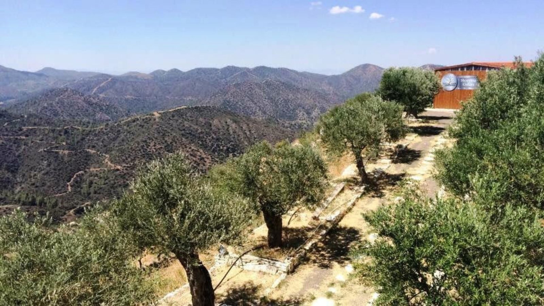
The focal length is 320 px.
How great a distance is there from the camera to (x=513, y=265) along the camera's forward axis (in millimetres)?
10336

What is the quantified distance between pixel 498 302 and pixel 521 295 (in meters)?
0.69

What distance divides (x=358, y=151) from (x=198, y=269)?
19753 mm

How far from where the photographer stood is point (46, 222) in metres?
18.2

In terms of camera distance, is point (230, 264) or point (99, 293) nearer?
point (99, 293)

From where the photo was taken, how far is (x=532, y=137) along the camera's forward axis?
17.7 metres

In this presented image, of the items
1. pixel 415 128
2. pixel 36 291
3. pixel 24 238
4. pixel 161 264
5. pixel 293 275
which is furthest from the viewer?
pixel 415 128

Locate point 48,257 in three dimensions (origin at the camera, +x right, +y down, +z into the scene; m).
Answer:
(-8.78, 4.09, 12.70)

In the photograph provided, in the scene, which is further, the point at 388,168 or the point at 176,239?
the point at 388,168

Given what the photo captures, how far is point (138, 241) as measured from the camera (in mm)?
16109

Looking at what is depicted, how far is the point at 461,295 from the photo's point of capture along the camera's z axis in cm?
1084

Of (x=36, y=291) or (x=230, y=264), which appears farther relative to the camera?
(x=230, y=264)

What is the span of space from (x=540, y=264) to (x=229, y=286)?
16307mm

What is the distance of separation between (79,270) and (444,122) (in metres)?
58.4

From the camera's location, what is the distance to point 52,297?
11578 millimetres

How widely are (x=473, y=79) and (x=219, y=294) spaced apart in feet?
203

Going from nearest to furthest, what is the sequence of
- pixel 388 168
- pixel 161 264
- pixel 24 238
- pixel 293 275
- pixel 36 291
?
pixel 36 291, pixel 24 238, pixel 293 275, pixel 161 264, pixel 388 168

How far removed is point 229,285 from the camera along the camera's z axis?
69.7 feet

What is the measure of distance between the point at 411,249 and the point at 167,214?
36.2ft

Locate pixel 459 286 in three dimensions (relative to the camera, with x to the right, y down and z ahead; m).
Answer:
(6.27, 4.47, 10.80)

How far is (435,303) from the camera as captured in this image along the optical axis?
37.1ft

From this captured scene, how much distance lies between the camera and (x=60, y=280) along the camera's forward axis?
1188 centimetres

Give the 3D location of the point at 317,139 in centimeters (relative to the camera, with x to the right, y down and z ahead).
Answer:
(725, -208, 5131)
